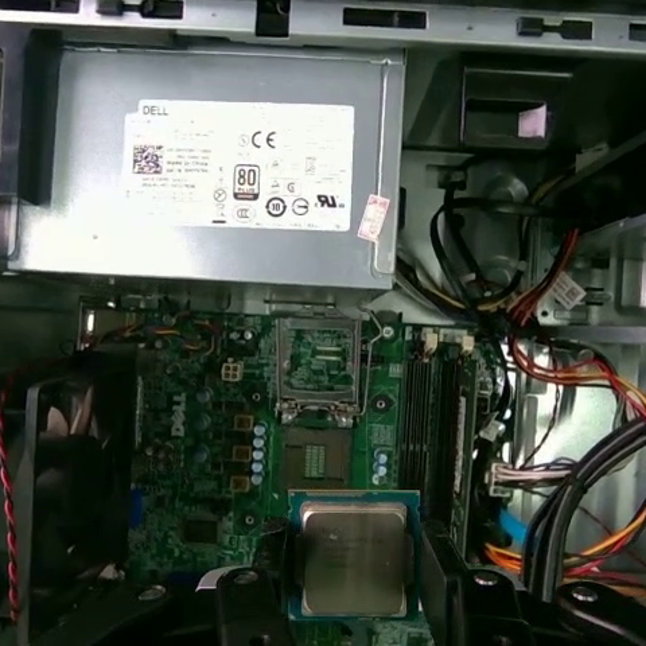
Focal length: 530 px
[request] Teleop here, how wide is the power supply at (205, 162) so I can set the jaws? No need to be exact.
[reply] 8 centimetres
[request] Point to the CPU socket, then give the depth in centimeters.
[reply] (327, 462), 32 centimetres
